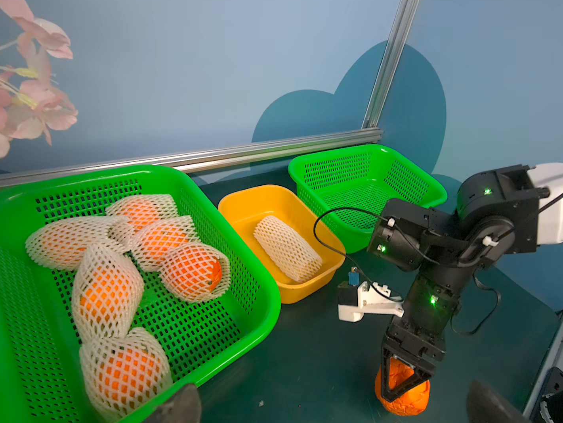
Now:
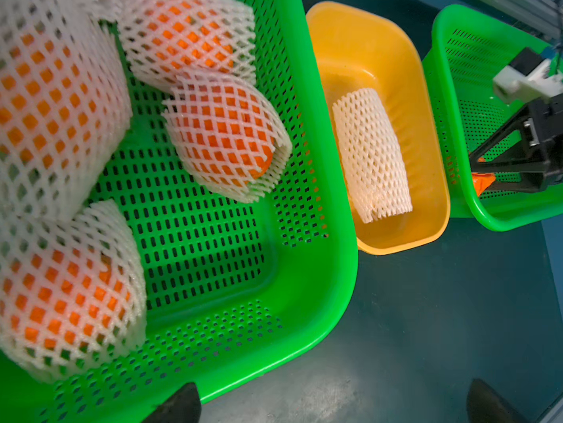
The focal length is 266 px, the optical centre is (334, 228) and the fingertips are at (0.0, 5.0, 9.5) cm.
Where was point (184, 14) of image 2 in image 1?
[159, 232]
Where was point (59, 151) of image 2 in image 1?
[111, 311]
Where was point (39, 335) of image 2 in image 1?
[118, 396]
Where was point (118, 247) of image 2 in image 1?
[150, 345]
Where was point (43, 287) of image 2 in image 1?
[116, 370]
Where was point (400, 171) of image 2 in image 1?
[305, 244]
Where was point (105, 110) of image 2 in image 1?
[130, 287]
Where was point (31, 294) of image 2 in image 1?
[111, 376]
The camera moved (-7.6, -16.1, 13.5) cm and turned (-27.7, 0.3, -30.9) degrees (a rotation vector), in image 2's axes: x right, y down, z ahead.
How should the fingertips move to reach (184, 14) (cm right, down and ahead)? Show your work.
In image 1: (159, 232)
Lens distortion: small, but non-square pixels can throw off triangulation
Depth by eye ≈ 19.0 cm
Right of the camera ≈ -10.7 cm
Down from the camera ≈ -14.3 cm
From the fingertips = (right, down, depth) - fingertips = (-10.7, -14.3, 19.0) - (0.0, 5.0, 9.5) = (-10.7, -19.3, 9.5) cm
Is that point where the fingertips would close? no
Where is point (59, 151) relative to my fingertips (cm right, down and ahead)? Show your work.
In image 1: (111, 311)
Lens distortion: small, but non-square pixels can throw off triangulation
Depth by eye ≈ 15.0 cm
Right of the camera ≈ -15.6 cm
Down from the camera ≈ -4.1 cm
From the fingertips = (right, down, depth) - fingertips = (-15.6, -4.1, 15.0) - (0.0, 5.0, 9.5) = (-15.6, -9.1, 5.5) cm
Is that point where the fingertips would close? no
